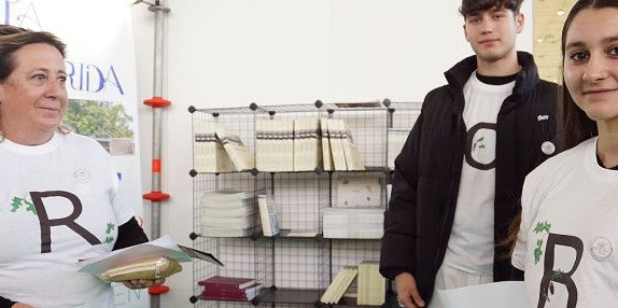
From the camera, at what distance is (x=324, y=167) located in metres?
3.28

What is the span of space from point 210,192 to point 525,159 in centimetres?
208

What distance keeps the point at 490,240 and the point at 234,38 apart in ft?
7.34

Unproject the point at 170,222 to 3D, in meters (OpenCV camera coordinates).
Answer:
(-0.86, 0.43, 3.84)

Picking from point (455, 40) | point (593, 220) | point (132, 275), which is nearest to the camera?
point (593, 220)

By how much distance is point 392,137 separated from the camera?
3252 mm

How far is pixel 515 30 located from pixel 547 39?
17.7m

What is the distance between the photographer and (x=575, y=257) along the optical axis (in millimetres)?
1011

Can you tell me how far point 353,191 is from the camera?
3532 millimetres

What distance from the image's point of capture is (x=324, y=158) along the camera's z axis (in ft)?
10.7

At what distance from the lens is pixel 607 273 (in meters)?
0.96

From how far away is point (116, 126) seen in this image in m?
3.26

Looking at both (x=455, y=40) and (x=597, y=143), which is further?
(x=455, y=40)

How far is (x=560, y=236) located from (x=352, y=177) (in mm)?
2491

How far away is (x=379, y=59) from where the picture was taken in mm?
3494

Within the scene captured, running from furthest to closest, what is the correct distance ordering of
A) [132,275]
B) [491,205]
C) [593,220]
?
[491,205]
[132,275]
[593,220]

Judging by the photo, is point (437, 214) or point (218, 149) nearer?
point (437, 214)

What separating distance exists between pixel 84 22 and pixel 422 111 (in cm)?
185

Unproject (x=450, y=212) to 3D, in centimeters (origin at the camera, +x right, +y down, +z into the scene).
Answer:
(50, 21, 209)

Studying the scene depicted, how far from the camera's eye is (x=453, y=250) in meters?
2.11

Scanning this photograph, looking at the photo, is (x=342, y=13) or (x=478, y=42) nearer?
(x=478, y=42)

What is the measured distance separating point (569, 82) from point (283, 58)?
8.72ft

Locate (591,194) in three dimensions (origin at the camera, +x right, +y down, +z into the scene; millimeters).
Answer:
(507, 72, 1041)
